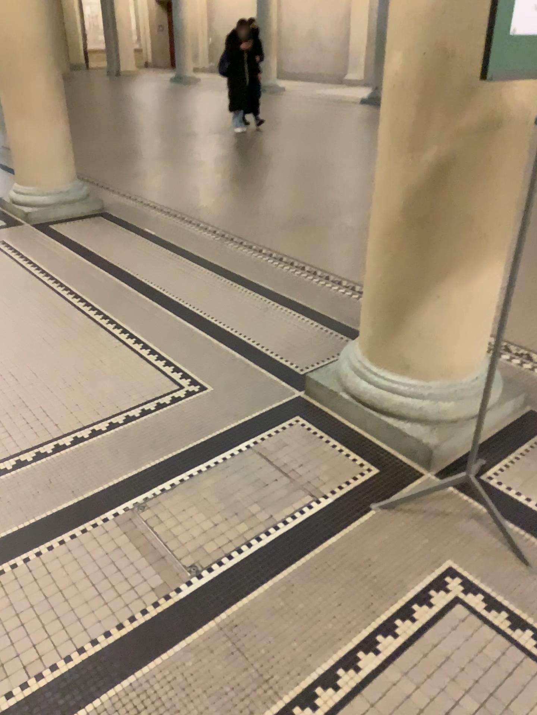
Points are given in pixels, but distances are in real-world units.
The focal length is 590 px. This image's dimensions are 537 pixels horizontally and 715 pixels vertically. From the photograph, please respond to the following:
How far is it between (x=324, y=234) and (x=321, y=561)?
3329 millimetres

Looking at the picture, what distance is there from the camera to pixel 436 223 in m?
2.11

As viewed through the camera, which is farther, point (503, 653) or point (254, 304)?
point (254, 304)

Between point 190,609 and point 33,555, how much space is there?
1.87ft

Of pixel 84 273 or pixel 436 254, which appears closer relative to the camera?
pixel 436 254

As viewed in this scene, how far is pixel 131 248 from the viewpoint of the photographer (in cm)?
466

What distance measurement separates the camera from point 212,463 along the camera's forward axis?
93.0 inches

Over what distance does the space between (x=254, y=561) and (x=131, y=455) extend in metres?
0.75

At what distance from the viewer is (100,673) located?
158cm

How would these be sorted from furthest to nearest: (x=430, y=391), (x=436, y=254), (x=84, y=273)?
(x=84, y=273), (x=430, y=391), (x=436, y=254)

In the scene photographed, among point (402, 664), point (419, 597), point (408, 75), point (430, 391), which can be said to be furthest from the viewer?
point (430, 391)

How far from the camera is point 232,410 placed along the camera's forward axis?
2684 millimetres

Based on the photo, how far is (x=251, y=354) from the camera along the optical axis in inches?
124

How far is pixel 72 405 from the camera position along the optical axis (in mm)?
2721

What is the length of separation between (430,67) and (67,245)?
3518 mm

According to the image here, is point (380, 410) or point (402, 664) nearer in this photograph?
point (402, 664)

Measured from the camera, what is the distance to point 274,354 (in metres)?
3.14

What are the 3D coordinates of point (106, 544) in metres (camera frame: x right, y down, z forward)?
(-0.54, 0.65, 1.98)

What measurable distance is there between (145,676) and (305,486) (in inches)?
34.9

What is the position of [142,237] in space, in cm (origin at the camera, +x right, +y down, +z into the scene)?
(-103, -93, 490)

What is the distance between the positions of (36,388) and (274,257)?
2.19 meters

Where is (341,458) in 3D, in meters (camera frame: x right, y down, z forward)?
(0.30, 0.44, 2.38)

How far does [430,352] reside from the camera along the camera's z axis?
92.1 inches
